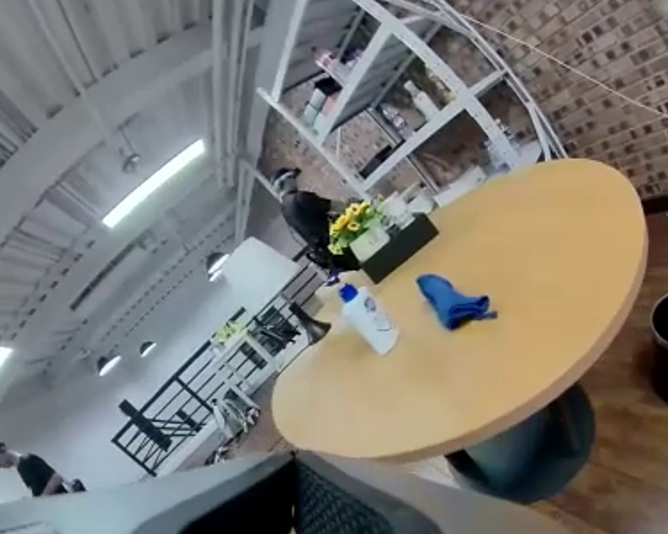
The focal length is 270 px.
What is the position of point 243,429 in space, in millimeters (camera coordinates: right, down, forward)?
(-909, 1644, 2312)

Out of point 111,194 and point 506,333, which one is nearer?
point 506,333

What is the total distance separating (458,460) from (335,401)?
0.73 m

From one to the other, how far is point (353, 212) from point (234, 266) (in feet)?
1.30

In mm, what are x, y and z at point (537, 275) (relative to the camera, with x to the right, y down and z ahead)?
(282, 1, 340)

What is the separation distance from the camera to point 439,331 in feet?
1.32

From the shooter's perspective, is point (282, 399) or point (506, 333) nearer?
point (506, 333)

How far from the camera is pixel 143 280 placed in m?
3.83

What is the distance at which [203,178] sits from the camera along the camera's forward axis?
356.5 centimetres

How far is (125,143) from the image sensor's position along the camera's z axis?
6.886 feet

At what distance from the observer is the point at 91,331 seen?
341.1 centimetres

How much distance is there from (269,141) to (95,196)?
6.879ft

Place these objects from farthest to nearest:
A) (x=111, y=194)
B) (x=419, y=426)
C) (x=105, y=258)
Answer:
(x=105, y=258)
(x=111, y=194)
(x=419, y=426)

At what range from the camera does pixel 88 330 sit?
132.84 inches

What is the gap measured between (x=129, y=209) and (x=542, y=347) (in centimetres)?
286.7

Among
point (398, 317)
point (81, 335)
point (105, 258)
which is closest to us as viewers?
point (398, 317)

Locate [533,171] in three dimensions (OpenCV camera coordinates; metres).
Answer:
(0.523, -0.266, 0.644)

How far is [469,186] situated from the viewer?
135.6cm

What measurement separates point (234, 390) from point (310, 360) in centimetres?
252.4

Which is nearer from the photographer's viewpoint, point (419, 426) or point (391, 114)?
point (419, 426)

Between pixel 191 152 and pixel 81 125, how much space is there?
3.422 ft

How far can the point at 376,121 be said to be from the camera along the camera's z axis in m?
1.98

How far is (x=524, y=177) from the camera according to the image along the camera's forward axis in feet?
2.18
